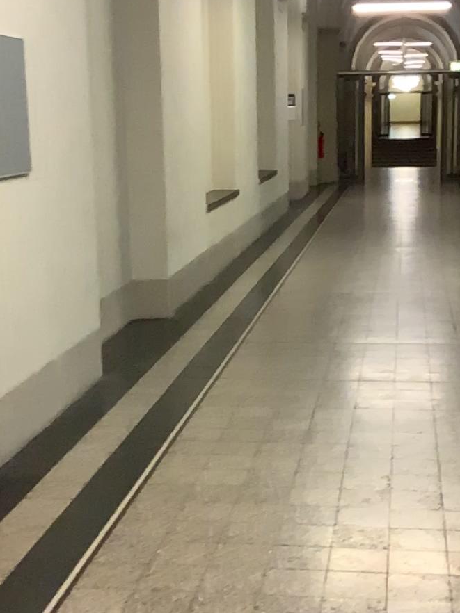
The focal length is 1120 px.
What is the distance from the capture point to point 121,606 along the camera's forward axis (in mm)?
3448

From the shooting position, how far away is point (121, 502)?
432 centimetres

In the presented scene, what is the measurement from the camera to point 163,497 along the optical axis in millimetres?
4356

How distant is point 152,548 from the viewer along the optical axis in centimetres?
387

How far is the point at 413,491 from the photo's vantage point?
435cm

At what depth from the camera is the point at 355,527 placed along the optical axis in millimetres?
4005
